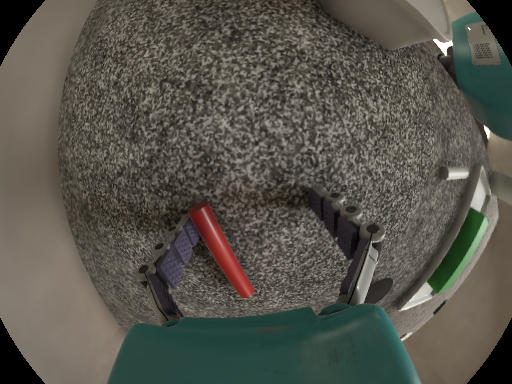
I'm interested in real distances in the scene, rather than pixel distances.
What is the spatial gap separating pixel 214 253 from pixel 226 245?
0.044 ft

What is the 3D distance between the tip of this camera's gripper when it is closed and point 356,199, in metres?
0.104

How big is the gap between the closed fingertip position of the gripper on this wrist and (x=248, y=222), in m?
0.013

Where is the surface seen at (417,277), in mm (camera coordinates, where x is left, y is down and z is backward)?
(-361, 191, -227)

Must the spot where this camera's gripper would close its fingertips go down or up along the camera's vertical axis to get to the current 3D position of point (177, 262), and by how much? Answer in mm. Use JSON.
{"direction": "down", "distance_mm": 30}

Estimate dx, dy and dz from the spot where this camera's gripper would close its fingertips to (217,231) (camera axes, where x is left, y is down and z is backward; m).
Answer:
(0.031, 0.015, 0.005)

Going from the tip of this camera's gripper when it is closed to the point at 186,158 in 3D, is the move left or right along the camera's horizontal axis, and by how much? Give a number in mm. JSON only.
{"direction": "left", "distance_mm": 56}

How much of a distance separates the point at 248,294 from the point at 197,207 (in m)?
0.116

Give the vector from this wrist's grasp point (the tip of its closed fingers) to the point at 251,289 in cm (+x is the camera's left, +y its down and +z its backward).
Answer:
(0.3, 9.1, -2.5)

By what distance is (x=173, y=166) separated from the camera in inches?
5.39

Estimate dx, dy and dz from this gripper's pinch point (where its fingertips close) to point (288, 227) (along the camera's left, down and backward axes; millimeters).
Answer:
(-34, 15, -12)

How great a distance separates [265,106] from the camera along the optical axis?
0.122 metres

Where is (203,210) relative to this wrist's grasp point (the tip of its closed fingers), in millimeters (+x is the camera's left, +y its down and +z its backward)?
(40, -5, 15)

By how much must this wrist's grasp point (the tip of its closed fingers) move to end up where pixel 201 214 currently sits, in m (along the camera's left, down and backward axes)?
(0.041, -0.001, 0.015)

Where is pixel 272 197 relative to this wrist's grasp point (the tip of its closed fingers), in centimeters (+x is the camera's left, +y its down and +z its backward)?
(-1.7, -1.5, -0.1)

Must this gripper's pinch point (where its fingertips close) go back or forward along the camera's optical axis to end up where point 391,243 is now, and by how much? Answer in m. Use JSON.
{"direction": "forward", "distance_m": 0.029}

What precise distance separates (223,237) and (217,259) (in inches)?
0.92

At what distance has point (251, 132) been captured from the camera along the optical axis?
0.424ft

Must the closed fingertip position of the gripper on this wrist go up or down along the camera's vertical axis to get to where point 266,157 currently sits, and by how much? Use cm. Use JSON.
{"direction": "up", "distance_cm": 4.7}

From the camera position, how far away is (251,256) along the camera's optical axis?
0.173m
